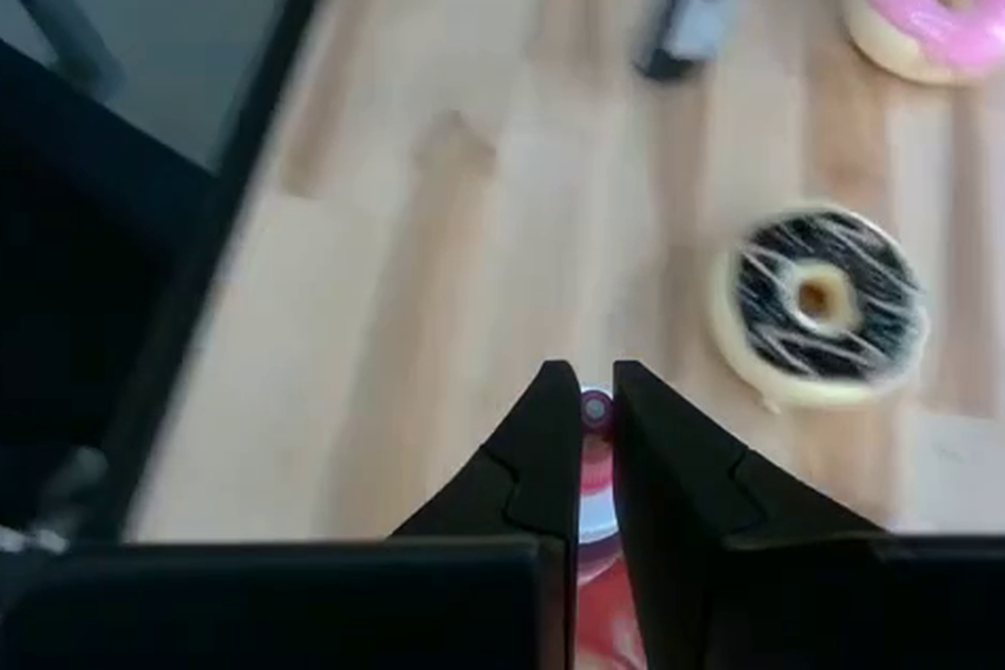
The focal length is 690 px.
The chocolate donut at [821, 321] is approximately 0.08 metres in width.
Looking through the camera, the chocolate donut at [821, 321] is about 0.26 metres away.
